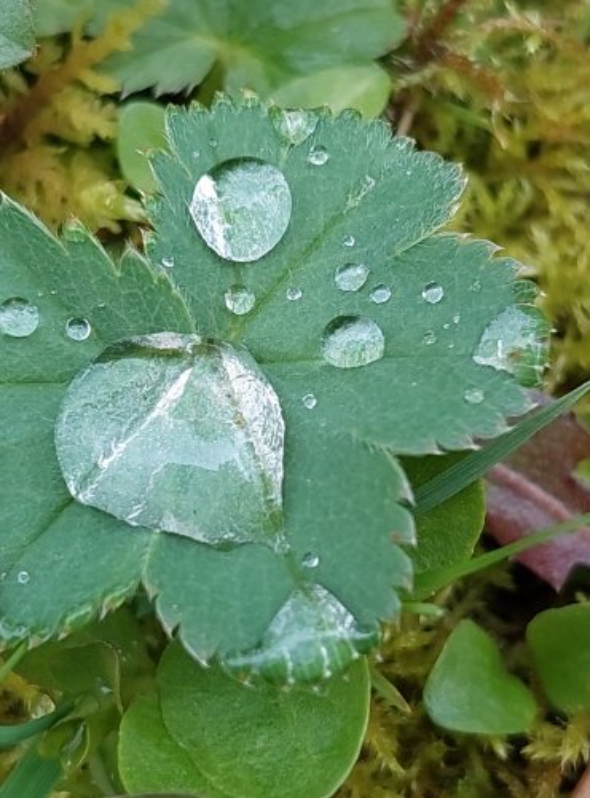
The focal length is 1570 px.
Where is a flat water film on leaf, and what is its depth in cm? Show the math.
Pixel: (176, 439)
Opposite edges: (69, 388), (279, 490)
Span in pixels = sqrt((279 - 69)^2 + (490 - 388)^2) = 233 px
Actual span: about 1.1 cm
Depth = focal length * actual span / span in pixels = 1570 * 1.1 / 233 = 7.4 cm
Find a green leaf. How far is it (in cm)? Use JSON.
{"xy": [337, 90], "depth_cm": 9.5}
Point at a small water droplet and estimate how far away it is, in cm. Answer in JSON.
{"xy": [241, 208], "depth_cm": 8.0}
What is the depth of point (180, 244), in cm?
8.0
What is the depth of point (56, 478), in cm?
7.6
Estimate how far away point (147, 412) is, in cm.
7.7
